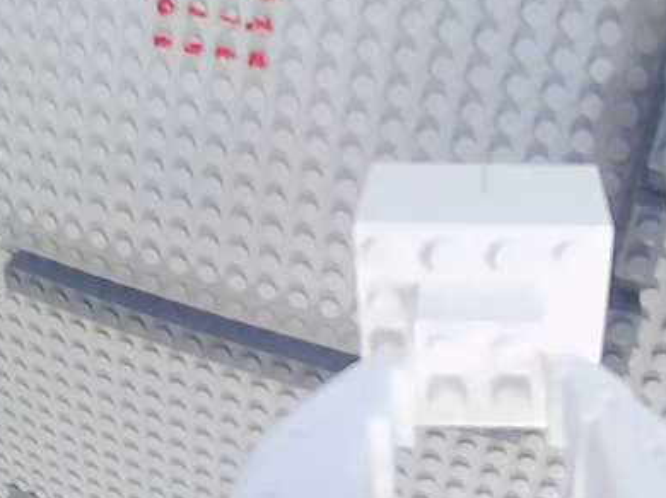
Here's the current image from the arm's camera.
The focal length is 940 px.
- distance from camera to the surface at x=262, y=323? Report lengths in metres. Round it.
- 0.24 metres
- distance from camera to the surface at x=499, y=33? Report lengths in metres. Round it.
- 0.19 metres
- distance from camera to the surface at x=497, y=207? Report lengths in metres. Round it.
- 0.12 metres
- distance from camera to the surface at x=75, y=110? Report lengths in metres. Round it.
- 0.23 metres
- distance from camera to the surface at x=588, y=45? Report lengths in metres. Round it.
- 0.18 metres
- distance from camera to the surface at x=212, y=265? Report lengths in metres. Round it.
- 0.24 metres
